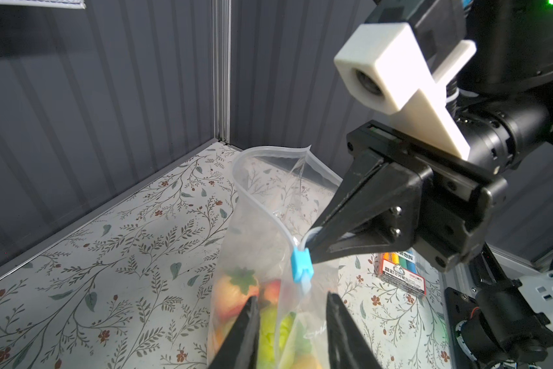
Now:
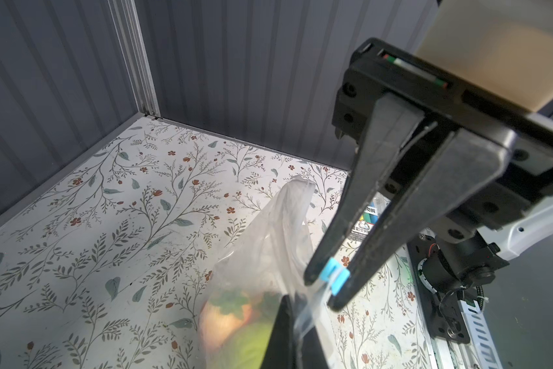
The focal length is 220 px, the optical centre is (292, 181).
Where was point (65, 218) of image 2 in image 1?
[152, 209]
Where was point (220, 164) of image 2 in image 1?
[270, 188]
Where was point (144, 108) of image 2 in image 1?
[219, 135]
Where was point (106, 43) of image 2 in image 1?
[204, 86]
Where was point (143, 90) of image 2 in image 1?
[221, 121]
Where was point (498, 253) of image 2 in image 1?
[549, 326]
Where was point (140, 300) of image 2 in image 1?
[192, 285]
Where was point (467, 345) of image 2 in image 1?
out of view
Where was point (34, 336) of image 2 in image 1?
[118, 291]
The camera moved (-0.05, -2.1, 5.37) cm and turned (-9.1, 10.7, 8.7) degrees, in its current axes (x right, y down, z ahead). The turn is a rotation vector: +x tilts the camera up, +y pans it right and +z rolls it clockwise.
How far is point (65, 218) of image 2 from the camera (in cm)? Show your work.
Same point in image 1: (152, 209)
Lens distortion: small
With the camera's turn undone = (152, 209) rotated by (9.1, -10.7, -8.7) degrees = (93, 203)
Parallax in x = 93 − 65 = 28 px
Pixels from centre = 93 − 292 = -199 px
Depth = (focal length × move right − pixels from centre × move ahead) ÷ parallax = (220 × (-0.05) − (-199) × 5.37) ÷ 28 = (-11 − (-1068.63)) ÷ 28 = 1057.63 ÷ 28 = 37.8 cm
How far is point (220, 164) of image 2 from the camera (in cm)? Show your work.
Same point in image 1: (270, 188)
Lens distortion: small
With the camera's turn undone = (270, 188) rotated by (9.1, -10.7, -8.7) degrees = (226, 159)
Parallax in x = 226 − 220 = 6 px, too small to triangulate
Depth by eye ≈ 53.3 cm
